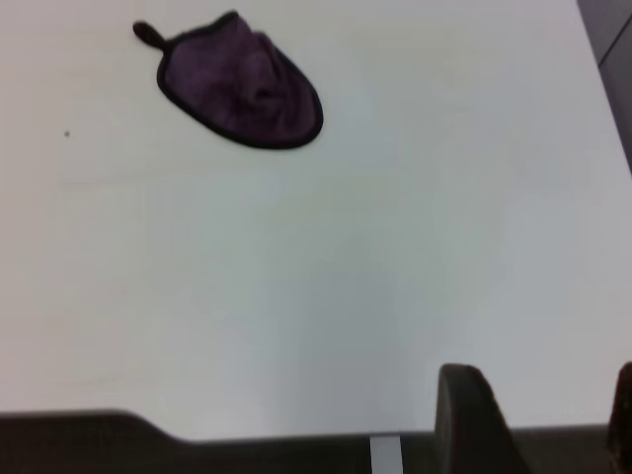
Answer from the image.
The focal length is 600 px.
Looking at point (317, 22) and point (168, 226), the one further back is point (317, 22).
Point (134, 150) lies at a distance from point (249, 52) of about 141 mm.
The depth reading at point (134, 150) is 536 mm.
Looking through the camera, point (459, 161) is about 551 mm away.
